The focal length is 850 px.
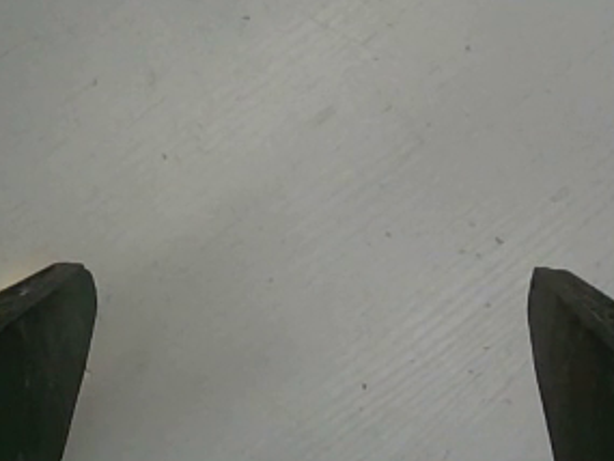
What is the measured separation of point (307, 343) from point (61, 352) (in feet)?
0.537

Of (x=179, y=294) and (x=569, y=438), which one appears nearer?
(x=569, y=438)

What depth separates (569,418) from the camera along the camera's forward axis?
0.408ft

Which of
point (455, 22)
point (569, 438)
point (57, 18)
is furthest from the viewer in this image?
point (455, 22)

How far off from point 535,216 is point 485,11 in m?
0.079

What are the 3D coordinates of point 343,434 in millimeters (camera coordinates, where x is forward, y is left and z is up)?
(295, -13, -70)

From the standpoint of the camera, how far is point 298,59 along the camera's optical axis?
30.1 cm

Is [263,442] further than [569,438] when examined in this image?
Yes

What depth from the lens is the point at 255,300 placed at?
294mm

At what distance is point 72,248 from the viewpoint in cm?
28.6

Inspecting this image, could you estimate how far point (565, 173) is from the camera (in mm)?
312

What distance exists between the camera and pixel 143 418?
0.940 ft

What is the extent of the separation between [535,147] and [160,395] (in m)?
0.161

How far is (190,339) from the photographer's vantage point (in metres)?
0.290

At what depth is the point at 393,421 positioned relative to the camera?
0.298m

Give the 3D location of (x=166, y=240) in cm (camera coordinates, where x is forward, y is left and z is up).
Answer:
(29.1, 4.7, -0.3)

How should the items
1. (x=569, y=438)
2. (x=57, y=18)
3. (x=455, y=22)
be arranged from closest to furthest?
(x=569, y=438)
(x=57, y=18)
(x=455, y=22)

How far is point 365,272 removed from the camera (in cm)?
30.0

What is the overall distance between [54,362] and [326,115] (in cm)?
18.4

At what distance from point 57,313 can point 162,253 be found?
0.156 m

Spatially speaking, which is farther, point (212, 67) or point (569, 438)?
point (212, 67)

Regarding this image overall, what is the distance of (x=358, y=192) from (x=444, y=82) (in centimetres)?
5.2

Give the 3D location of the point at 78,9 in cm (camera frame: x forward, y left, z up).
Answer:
(29.1, 7.9, 7.6)
